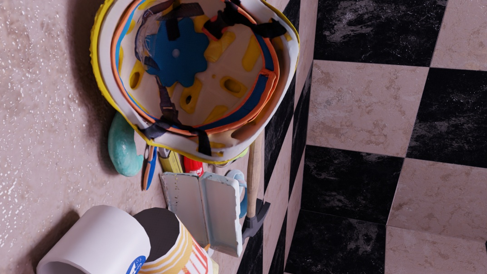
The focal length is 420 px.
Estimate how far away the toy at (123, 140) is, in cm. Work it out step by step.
Endpoints: (114, 115), (134, 175)
True size ≈ 8.4 cm
Apparent size = √((134 - 114)² + (175 - 115)²) = 63 px
Distance = focal length × true size / apparent size = 420 × 8.4 / 63 = 56.0 cm
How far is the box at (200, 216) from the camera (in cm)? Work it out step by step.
Endpoints: (210, 172), (211, 248)
True size ≈ 13.7 cm
Apparent size = √((211 - 210)² + (248 - 172)²) = 76 px
Distance = focal length × true size / apparent size = 420 × 13.7 / 76 = 75.7 cm
